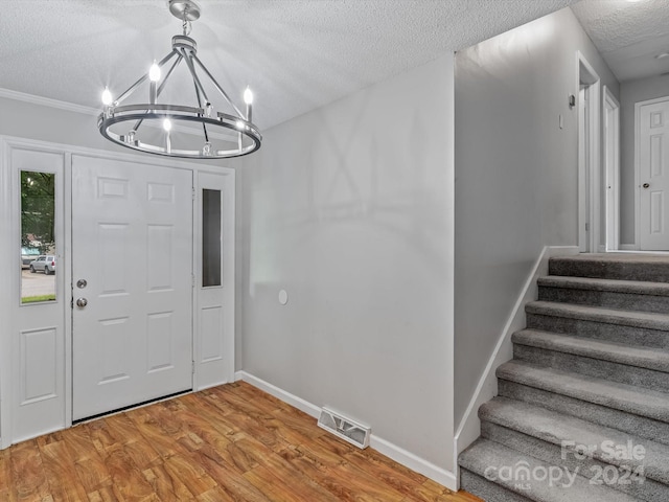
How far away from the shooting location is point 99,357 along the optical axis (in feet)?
9.73

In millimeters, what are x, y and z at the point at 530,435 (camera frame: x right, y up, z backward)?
(1082, -1019, -2068)

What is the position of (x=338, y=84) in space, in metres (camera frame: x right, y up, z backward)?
(0.02, 1.12, -2.51)

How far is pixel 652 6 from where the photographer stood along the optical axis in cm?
331

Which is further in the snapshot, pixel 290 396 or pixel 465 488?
pixel 290 396

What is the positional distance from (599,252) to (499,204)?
2.42 meters

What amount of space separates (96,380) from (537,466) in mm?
3108

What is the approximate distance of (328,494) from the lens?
2.07 meters

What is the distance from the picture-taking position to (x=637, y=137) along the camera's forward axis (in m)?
4.90

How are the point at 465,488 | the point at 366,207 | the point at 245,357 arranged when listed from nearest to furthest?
the point at 465,488 < the point at 366,207 < the point at 245,357

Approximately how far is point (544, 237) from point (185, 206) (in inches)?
122

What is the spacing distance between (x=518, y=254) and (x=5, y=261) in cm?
357

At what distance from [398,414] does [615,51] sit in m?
4.69

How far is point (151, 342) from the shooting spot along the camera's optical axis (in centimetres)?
323

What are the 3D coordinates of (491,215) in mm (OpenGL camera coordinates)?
(997, 222, -2373)

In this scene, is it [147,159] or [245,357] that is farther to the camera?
[245,357]

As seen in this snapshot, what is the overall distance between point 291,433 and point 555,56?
3.78 m

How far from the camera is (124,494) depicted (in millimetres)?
2061

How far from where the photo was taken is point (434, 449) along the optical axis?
85.4 inches

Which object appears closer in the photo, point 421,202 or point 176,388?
point 421,202

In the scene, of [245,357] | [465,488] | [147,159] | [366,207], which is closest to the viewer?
[465,488]

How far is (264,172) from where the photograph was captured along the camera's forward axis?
348 centimetres

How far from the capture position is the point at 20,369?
2.63 meters
